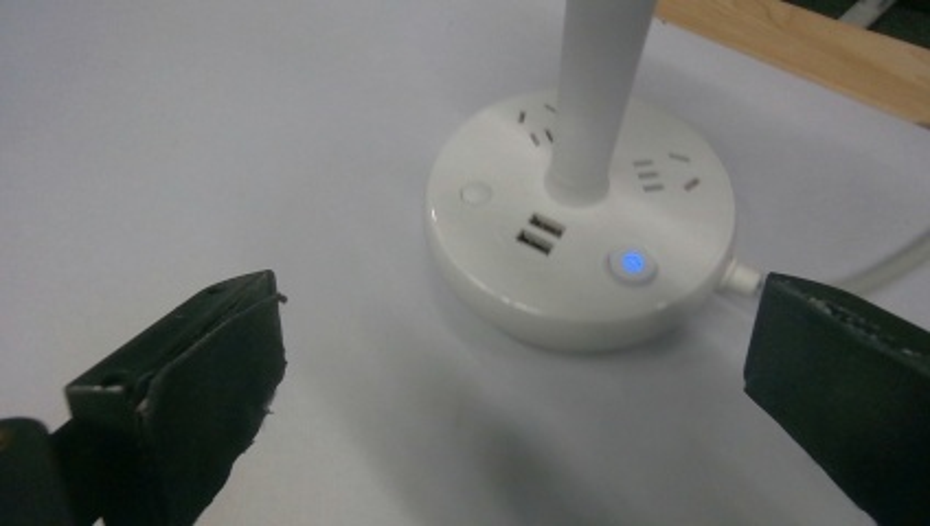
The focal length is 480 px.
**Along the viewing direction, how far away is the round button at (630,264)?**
Around 16.1 cm.

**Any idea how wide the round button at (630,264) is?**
Around 1.5 cm.

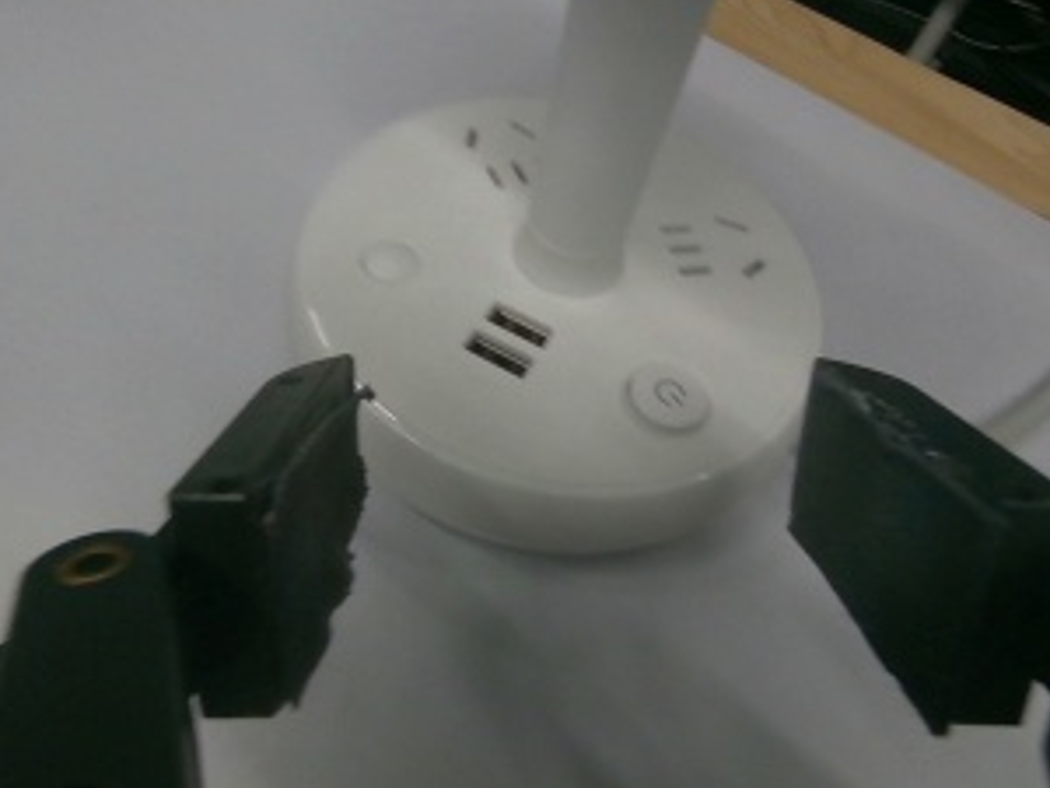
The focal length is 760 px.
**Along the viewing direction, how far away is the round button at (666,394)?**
Around 14.7 cm.

